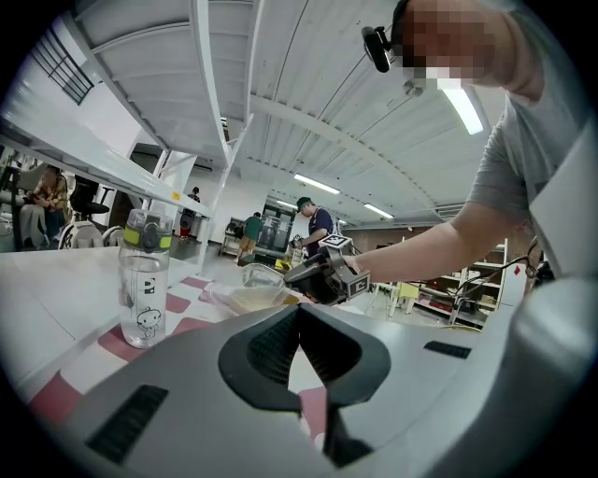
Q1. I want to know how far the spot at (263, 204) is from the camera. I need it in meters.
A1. 4.53

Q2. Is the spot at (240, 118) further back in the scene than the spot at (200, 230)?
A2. nope

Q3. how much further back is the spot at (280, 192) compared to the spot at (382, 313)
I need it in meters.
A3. 2.27

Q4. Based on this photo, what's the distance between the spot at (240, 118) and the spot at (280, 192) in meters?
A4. 3.79

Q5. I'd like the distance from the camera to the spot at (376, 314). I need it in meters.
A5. 2.33

